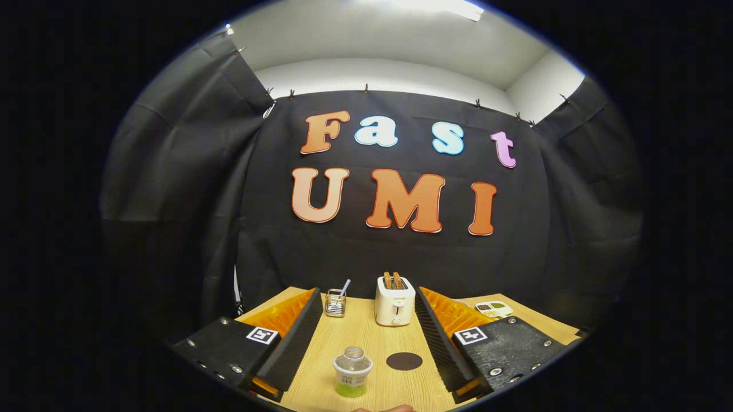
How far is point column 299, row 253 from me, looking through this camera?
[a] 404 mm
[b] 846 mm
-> b
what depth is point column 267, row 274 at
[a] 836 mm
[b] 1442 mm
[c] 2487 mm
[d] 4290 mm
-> a
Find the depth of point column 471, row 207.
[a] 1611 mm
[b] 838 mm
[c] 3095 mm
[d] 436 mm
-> b
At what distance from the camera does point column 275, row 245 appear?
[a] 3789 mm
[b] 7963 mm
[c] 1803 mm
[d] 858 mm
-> d
